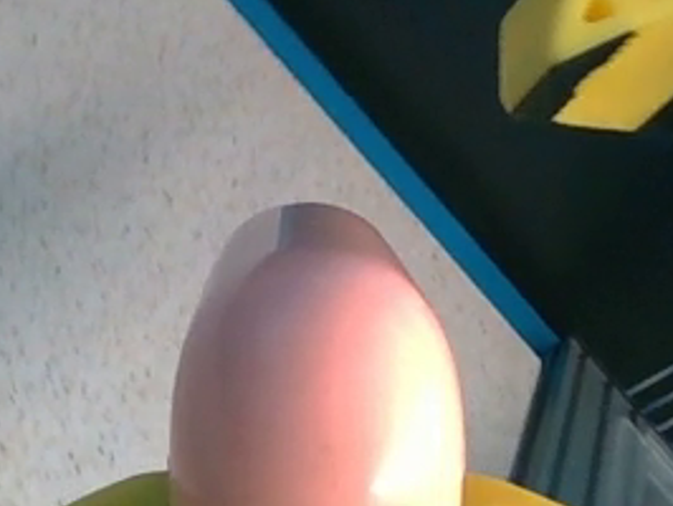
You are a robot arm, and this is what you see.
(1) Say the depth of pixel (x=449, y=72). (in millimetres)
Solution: 705 millimetres
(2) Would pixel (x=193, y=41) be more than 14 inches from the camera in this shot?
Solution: yes
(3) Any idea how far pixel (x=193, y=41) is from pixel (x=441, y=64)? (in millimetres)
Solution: 192 millimetres
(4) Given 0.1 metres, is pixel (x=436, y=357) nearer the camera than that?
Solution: yes
